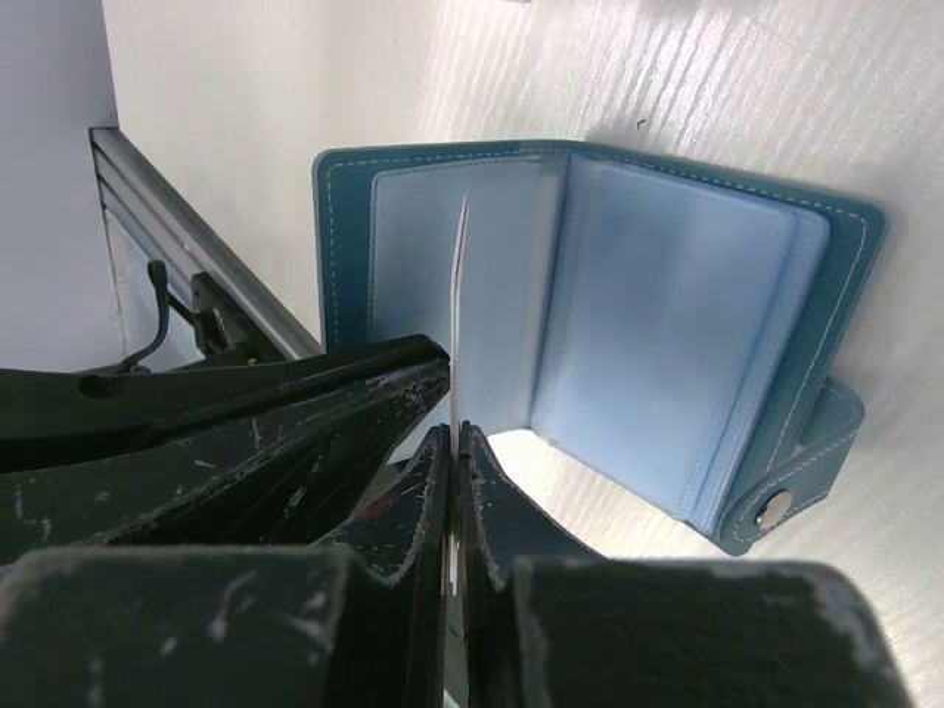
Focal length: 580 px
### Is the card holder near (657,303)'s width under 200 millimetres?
Yes

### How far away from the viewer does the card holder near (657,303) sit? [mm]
161 millimetres or so.

